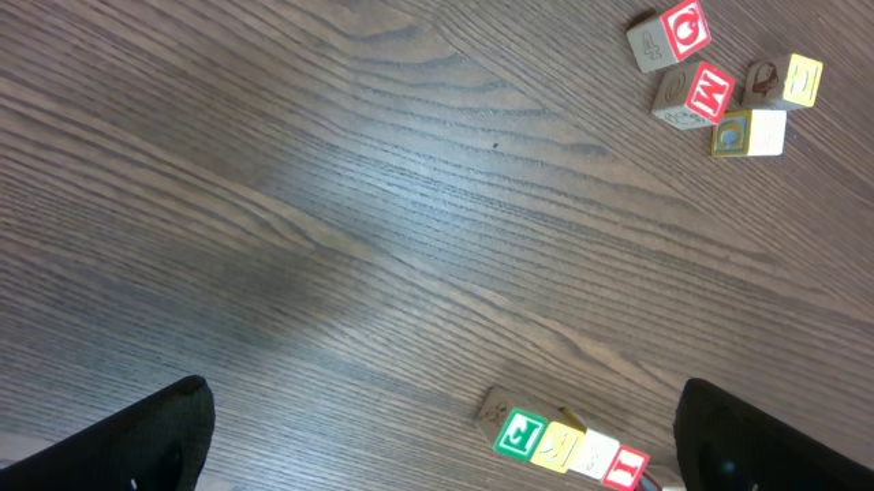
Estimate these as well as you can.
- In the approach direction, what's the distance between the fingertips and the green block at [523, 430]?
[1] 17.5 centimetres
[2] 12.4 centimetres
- 2
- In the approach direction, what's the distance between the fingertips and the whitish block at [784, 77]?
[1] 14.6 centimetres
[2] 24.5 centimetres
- 2
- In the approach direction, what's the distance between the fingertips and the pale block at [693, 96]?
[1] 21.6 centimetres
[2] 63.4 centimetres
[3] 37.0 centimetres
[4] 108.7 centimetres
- 1
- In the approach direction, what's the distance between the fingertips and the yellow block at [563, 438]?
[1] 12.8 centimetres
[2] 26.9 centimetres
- 1
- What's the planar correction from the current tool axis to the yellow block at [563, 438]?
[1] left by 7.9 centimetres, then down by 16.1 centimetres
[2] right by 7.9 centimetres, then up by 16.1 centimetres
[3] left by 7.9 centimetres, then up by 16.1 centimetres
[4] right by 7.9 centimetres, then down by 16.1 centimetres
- 4
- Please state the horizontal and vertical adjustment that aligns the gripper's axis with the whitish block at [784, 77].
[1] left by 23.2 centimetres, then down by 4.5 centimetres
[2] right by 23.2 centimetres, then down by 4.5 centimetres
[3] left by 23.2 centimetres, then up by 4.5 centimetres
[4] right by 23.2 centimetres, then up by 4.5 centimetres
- 4
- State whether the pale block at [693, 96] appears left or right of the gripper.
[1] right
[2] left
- 1
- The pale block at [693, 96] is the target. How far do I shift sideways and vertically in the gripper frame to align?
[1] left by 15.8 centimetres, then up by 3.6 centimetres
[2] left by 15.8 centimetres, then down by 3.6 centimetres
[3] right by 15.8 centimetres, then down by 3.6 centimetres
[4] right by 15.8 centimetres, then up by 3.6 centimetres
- 4
